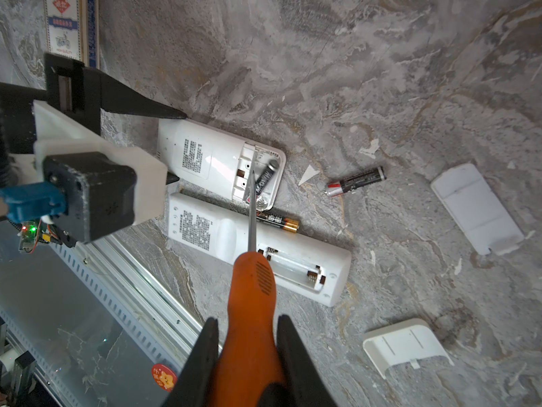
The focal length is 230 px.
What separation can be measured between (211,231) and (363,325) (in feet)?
0.531

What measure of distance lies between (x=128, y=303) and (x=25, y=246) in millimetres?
192

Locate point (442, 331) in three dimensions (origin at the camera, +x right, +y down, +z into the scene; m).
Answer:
(0.135, 0.096, 0.202)

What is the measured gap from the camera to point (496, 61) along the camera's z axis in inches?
5.90

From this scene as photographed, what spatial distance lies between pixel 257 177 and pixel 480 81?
0.154 meters

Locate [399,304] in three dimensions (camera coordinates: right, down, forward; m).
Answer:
(0.105, 0.078, 0.205)

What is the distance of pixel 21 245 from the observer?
313 mm

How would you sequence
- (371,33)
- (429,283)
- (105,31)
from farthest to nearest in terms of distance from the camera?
(105,31), (429,283), (371,33)

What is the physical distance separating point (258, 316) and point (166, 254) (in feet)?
0.757

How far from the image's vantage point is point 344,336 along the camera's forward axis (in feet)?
0.750

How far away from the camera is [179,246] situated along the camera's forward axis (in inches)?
10.27

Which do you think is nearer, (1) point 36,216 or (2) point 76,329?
(1) point 36,216

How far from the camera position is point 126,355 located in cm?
35.3

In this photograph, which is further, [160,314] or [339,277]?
[160,314]

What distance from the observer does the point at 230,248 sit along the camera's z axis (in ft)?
0.708

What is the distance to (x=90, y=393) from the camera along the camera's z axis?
43.2 centimetres

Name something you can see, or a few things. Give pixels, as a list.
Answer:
- screwdriver (252,282)

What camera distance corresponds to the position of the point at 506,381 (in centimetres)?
19.8
